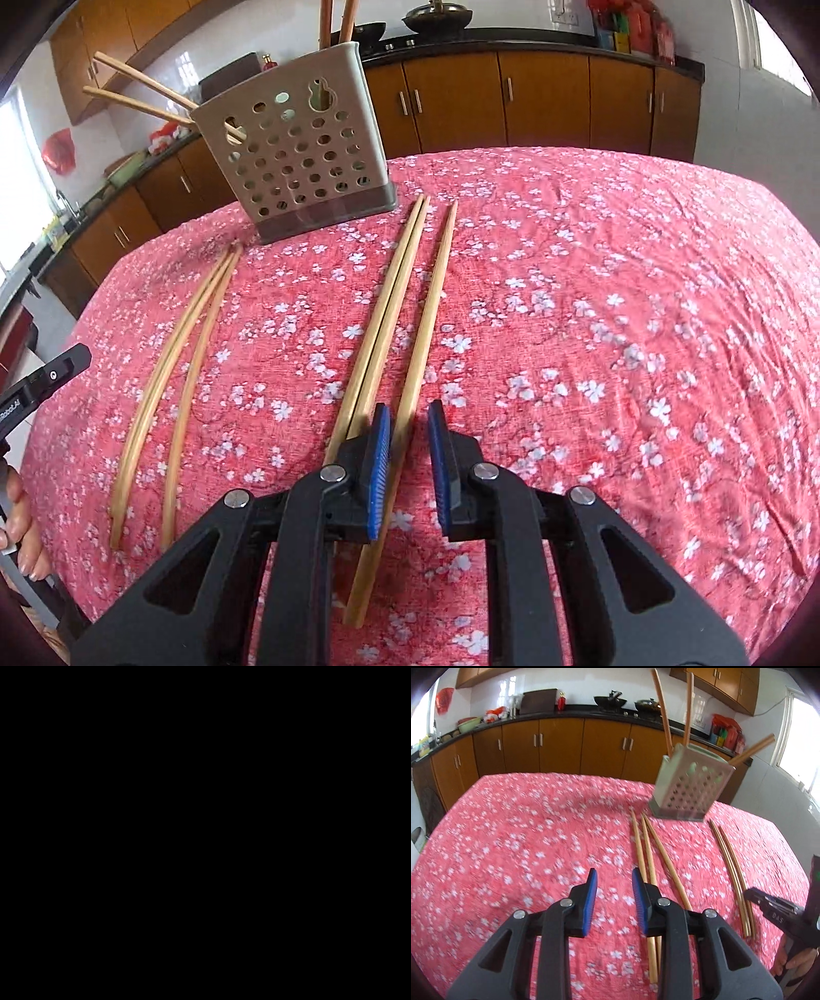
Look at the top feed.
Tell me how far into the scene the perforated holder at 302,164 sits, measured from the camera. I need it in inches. 8.2
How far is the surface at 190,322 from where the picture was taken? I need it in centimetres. 20.6
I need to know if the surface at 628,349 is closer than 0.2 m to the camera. yep
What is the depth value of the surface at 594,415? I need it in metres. 0.115
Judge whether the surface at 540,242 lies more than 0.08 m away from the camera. yep
